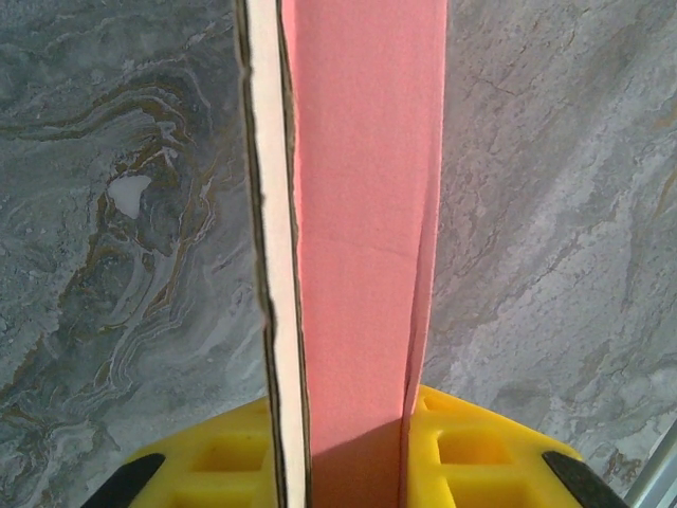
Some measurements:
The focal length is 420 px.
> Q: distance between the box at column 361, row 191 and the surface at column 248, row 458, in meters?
Roughly 0.044 m.
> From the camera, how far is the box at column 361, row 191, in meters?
Roughly 0.063 m from the viewpoint.
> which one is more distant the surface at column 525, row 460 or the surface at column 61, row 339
My answer is the surface at column 61, row 339.
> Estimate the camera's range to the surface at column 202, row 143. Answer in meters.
It's roughly 0.191 m from the lens.
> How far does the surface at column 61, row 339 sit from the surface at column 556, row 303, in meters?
0.247 m
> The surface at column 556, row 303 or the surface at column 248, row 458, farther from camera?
That's the surface at column 556, row 303.
